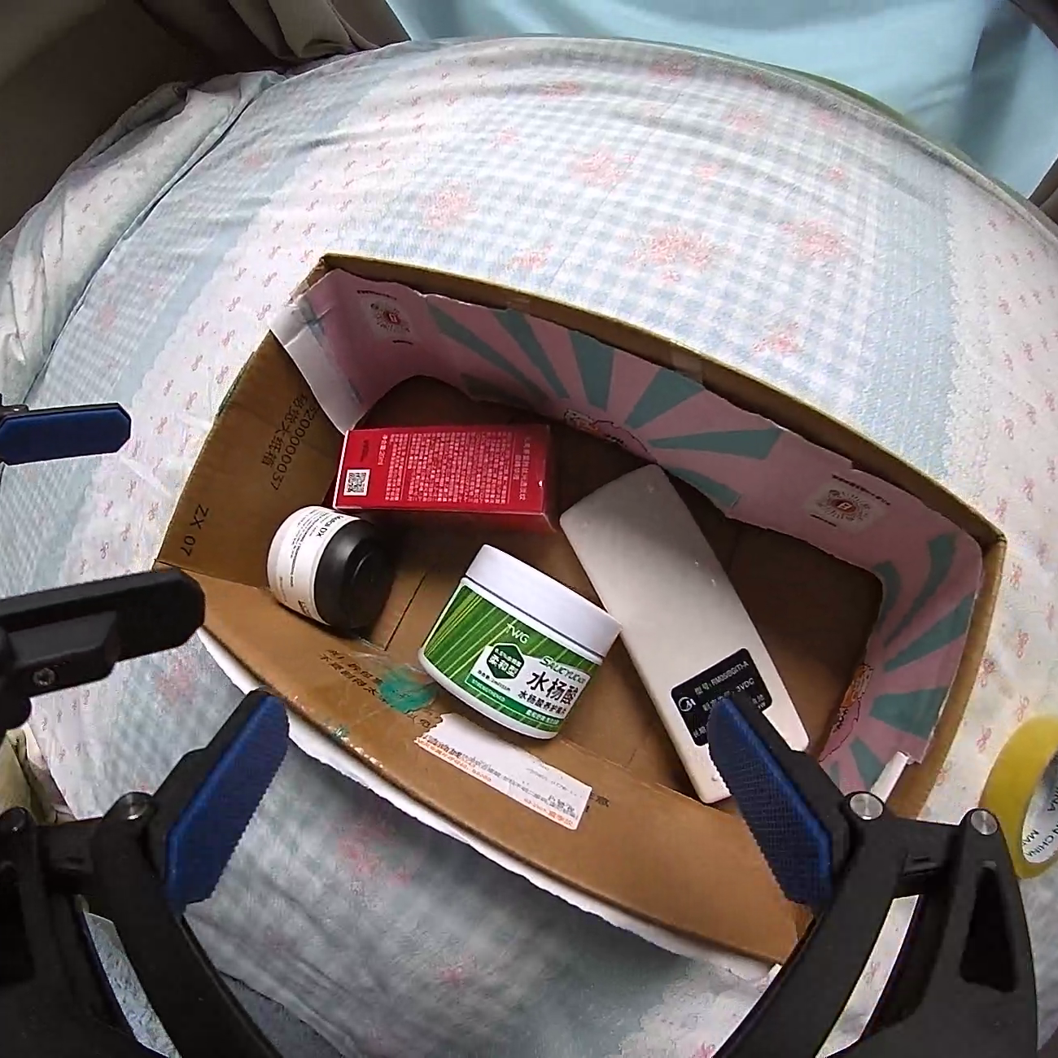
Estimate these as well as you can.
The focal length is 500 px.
From the camera's view, a person staring at the white remote at (694, 644) hears 'look at the white-lidded jar at (518, 644)'. Which way do they turn, right or left?
left

Would pulling the pill bottle at (328, 560) toward the white remote at (694, 644) mean dragging it to the left in the image?
no

Wedging a spacer between the white-lidded jar at (518, 644) and the pill bottle at (328, 560), should it be placed just left or right of the pill bottle at (328, 560) in the image?
right

